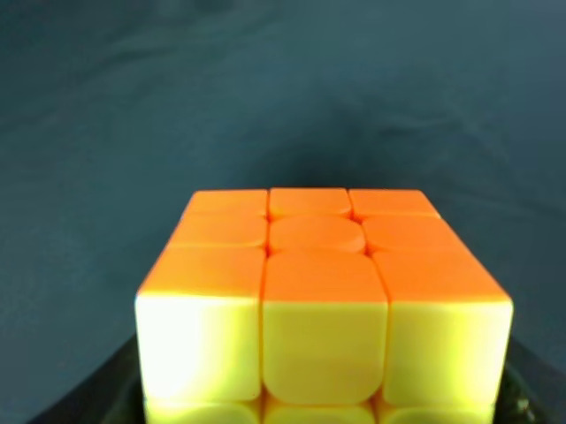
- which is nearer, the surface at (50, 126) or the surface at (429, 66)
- The surface at (50, 126).
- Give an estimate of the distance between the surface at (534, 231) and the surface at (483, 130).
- ~80 mm.
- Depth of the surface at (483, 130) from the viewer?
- ~377 mm.
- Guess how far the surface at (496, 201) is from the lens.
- ~372 mm.
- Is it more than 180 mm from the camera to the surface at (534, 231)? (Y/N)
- Y.
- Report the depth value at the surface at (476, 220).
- ~364 mm.
